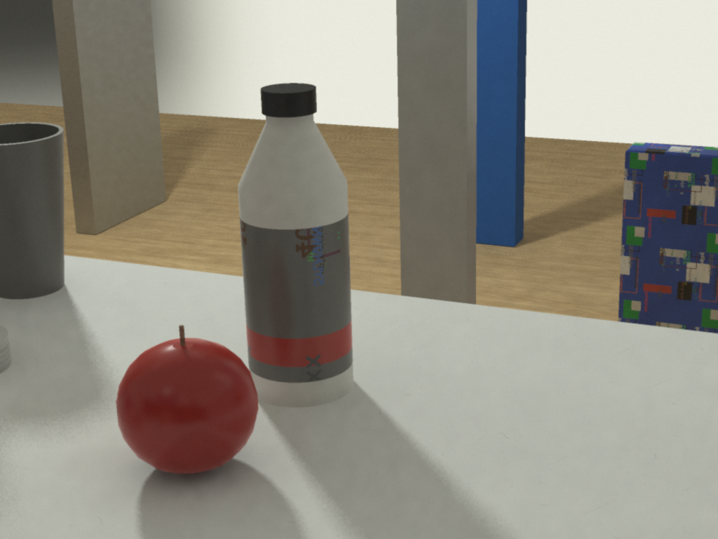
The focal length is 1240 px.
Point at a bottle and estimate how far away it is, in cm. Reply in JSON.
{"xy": [296, 257], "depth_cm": 66.6}
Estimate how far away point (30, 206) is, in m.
0.853
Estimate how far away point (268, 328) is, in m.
0.684
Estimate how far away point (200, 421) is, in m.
0.591
